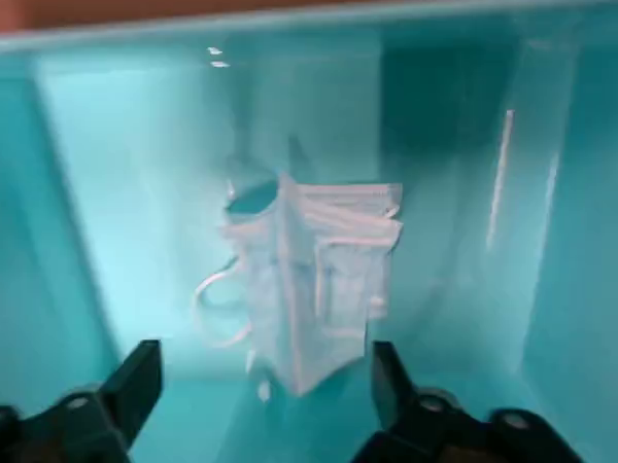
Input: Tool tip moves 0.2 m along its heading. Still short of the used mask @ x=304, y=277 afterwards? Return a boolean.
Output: false
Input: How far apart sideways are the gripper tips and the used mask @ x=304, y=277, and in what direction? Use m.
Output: right by 0.015 m
